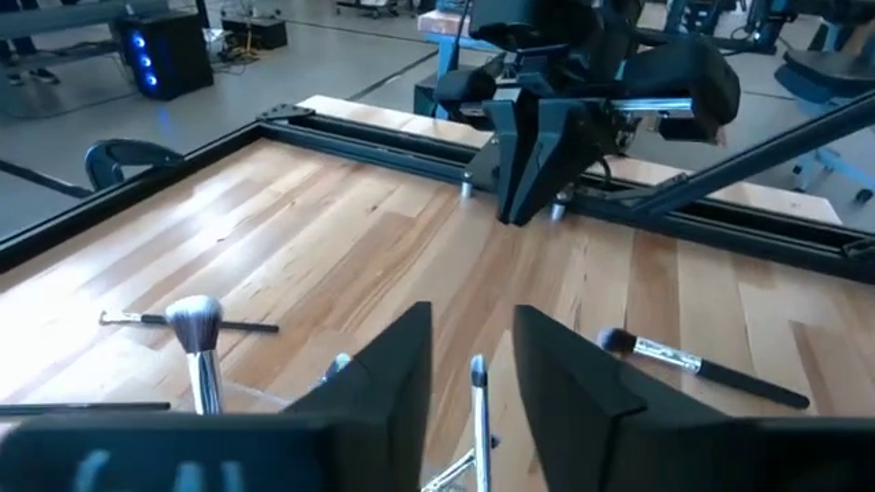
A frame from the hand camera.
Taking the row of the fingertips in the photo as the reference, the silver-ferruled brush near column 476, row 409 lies below it.
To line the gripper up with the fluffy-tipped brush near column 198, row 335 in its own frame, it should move 11.9 cm left and 4.7 cm down.
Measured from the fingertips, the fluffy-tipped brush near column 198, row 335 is 14.8 cm away.
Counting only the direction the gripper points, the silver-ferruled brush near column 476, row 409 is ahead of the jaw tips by 4.2 cm.
